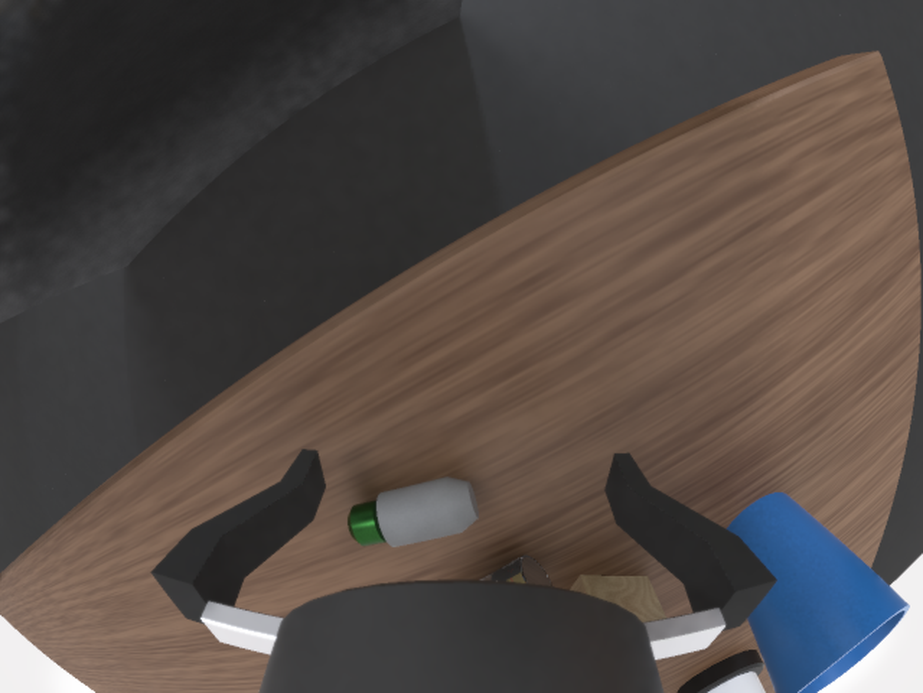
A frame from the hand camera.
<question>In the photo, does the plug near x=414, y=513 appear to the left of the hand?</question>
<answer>Yes.</answer>
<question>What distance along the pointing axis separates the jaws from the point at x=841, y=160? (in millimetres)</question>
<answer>Approximately 37 millimetres.</answer>
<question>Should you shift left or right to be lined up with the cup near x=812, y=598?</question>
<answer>The cup near x=812, y=598? right.</answer>
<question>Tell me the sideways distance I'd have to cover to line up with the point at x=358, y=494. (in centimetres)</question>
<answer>Close to 4.1 centimetres to the left.</answer>
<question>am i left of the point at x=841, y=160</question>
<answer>Yes.</answer>
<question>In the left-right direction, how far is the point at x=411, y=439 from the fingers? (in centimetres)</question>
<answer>Around 1.9 centimetres to the left.</answer>
